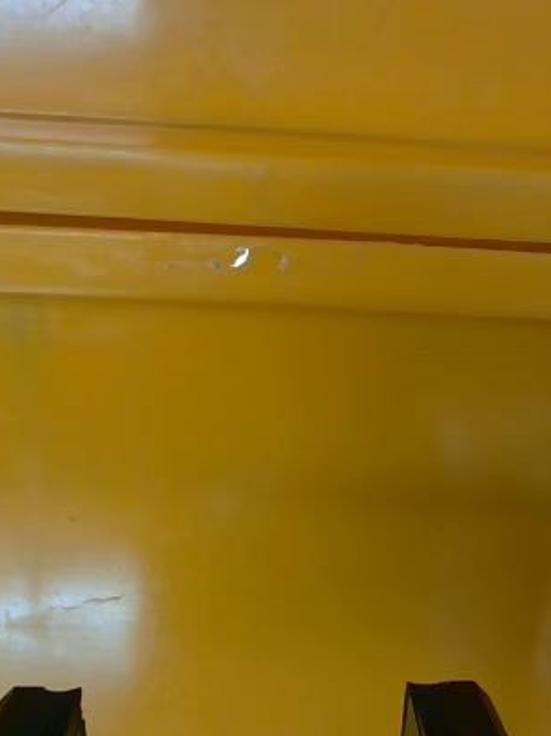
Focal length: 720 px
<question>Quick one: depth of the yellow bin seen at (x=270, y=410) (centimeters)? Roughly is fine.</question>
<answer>24 cm</answer>
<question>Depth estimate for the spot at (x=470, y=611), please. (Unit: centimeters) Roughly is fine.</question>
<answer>26 cm</answer>
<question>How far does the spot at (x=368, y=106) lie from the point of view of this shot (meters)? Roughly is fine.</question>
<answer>0.21 m</answer>
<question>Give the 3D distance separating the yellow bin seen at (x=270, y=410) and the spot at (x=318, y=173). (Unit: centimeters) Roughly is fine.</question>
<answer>10 cm</answer>
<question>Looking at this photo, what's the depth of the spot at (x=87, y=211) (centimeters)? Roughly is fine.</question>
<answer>15 cm</answer>
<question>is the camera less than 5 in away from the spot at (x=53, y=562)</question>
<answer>no</answer>
